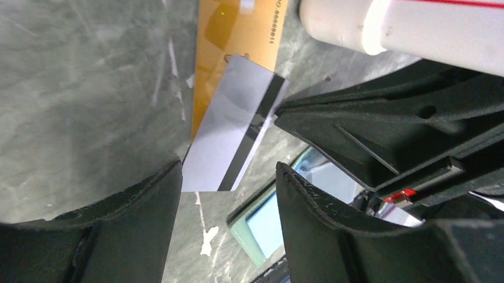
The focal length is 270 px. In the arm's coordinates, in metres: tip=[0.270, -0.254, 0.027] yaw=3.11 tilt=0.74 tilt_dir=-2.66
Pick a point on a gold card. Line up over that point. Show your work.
Gold card: pixel (243, 7)
Where the gripper would land: (209, 151)
Gap right in the image ≈ 0.022 m
Gap up in the image ≈ 0.078 m
Image right, in the arm's axes = (cos(yaw), sin(yaw)) = (cos(3.11), sin(3.11)) = (-1.000, 0.032)
Image up, in the arm's axes = (-sin(yaw), cos(yaw)) = (-0.032, -1.000)
Move = gap right * image right + gap up * image up = 0.022 * (-1.000, 0.032) + 0.078 * (-0.032, -1.000) = (-0.024, -0.077) m
Goal = tip + move = (0.270, -0.254) + (-0.024, -0.077) = (0.246, -0.331) m
Length of the move = sqrt((-0.024)^2 + (-0.077)^2) = 0.081 m
Lined up to begin with (within 0.02 m)? 0.081 >= 0.02, so no
